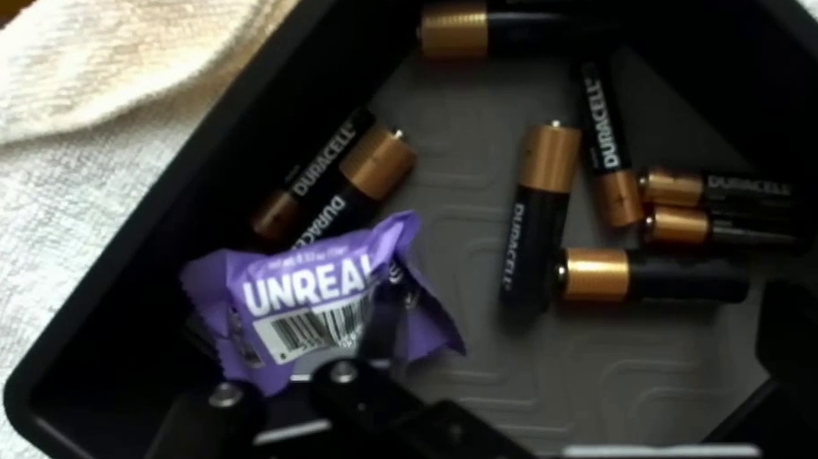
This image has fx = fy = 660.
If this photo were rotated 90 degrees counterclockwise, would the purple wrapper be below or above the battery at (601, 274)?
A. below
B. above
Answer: A
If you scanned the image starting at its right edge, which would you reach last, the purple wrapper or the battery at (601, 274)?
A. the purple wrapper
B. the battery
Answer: A
